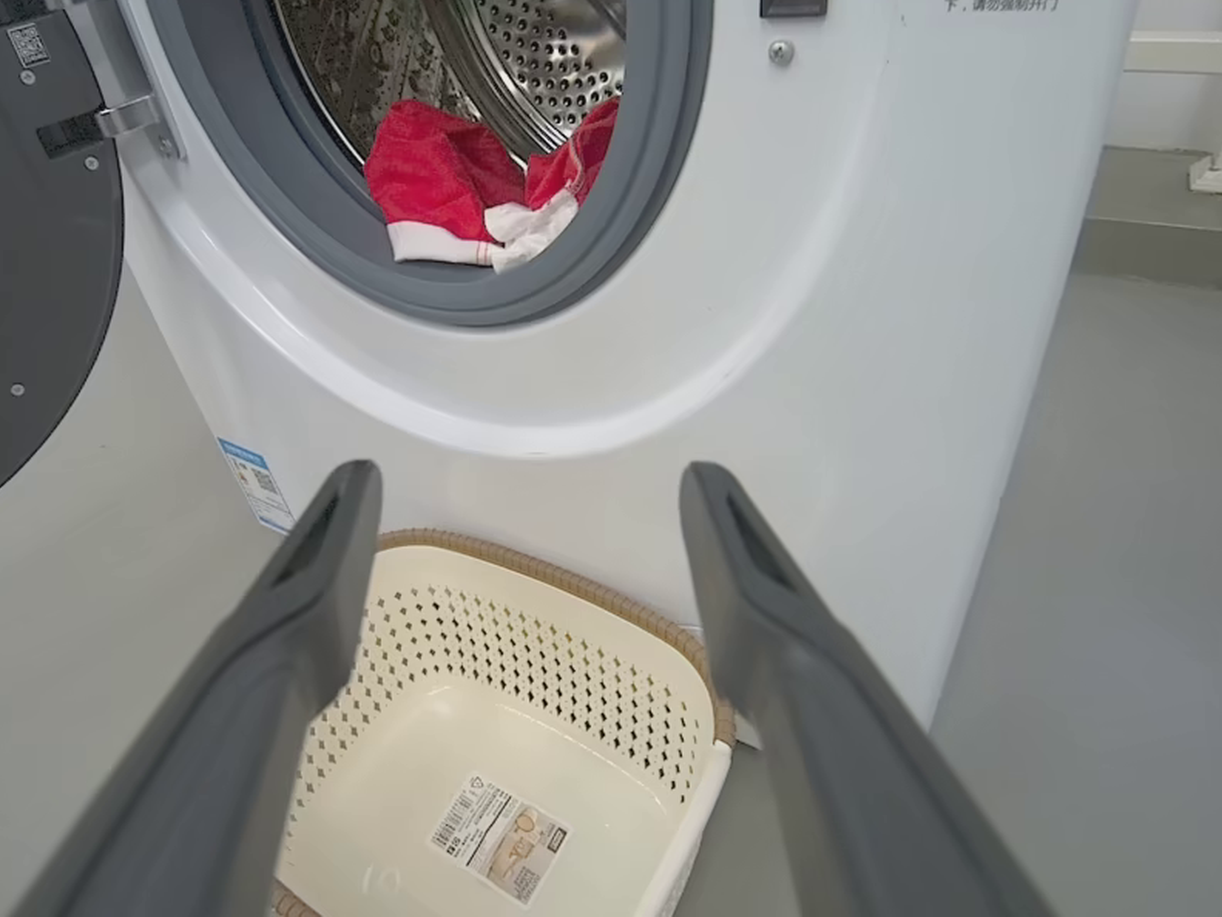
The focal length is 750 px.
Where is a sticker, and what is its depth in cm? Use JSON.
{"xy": [502, 837], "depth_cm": 47.9}
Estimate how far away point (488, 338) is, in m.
0.443
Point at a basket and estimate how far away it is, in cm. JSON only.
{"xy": [516, 757], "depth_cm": 52.3}
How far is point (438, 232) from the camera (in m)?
0.479
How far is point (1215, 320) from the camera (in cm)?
77.5
